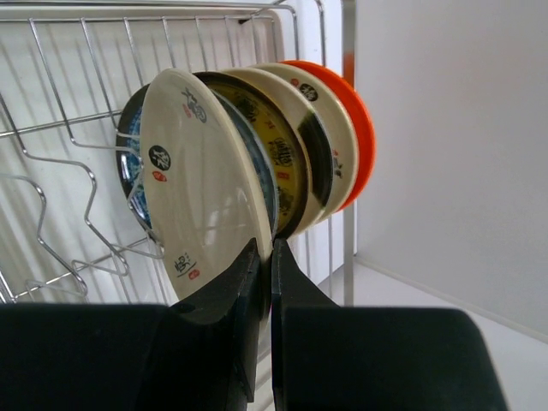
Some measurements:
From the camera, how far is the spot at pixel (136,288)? 32.9 centimeters.
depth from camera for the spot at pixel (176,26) 29.6 centimeters.
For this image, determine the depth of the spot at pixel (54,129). 25.1 centimeters.
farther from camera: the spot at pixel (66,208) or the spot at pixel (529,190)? The spot at pixel (529,190).
